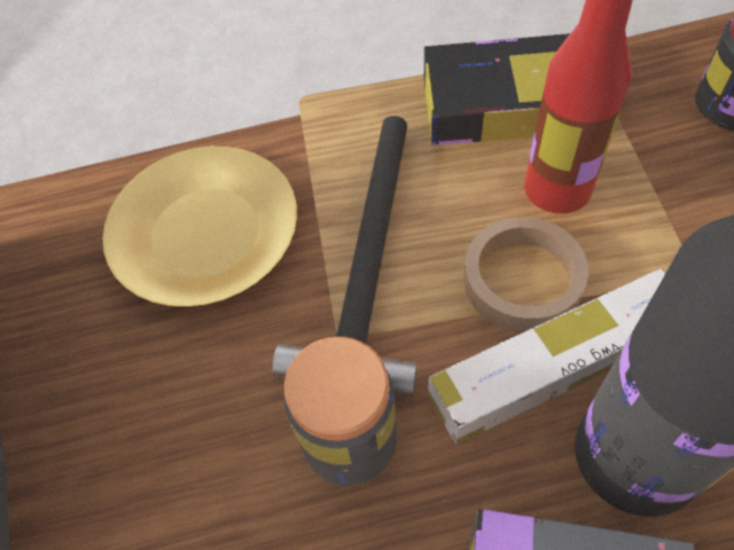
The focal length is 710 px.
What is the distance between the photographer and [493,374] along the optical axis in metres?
0.520

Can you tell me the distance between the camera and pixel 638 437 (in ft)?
1.347

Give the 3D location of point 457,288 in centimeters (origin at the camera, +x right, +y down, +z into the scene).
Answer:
(7.6, 1.1, 60.4)

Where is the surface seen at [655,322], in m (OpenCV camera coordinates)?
(0.140, 0.023, 0.352)

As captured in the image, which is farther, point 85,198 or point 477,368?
point 85,198

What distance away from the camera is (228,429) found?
549 mm

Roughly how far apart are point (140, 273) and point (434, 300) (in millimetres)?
257

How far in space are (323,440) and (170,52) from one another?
1769mm

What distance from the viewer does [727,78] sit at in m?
0.635

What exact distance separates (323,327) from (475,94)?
0.867 feet

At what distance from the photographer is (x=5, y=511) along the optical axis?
384 millimetres

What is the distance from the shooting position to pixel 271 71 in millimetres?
1898

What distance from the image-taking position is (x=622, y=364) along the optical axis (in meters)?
0.408

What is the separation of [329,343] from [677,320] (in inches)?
8.39

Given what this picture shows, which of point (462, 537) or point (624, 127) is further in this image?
point (624, 127)

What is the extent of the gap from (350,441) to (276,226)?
0.823 ft

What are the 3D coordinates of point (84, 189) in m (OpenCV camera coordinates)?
(-0.279, -0.084, 0.687)

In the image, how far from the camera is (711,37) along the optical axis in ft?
2.437

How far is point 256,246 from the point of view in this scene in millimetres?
631

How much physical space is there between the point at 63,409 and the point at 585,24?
0.491m
